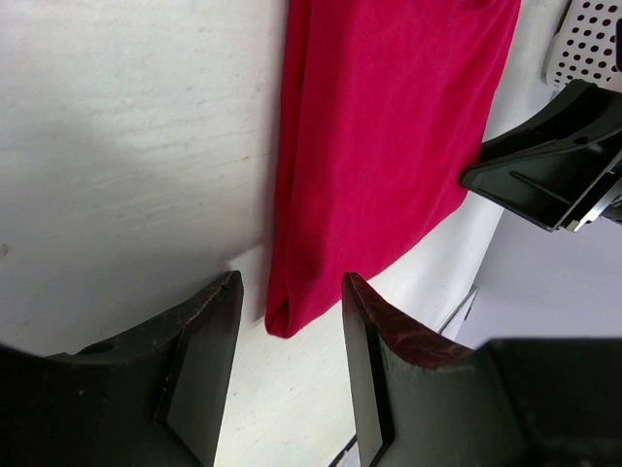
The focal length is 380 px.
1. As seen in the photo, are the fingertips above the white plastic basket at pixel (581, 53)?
no
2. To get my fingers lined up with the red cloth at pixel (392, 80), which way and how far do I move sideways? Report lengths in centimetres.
4 right
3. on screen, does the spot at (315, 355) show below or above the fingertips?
below
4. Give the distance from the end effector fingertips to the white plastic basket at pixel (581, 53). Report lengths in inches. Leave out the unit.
17
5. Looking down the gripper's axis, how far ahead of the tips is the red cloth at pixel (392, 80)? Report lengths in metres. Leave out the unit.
0.07
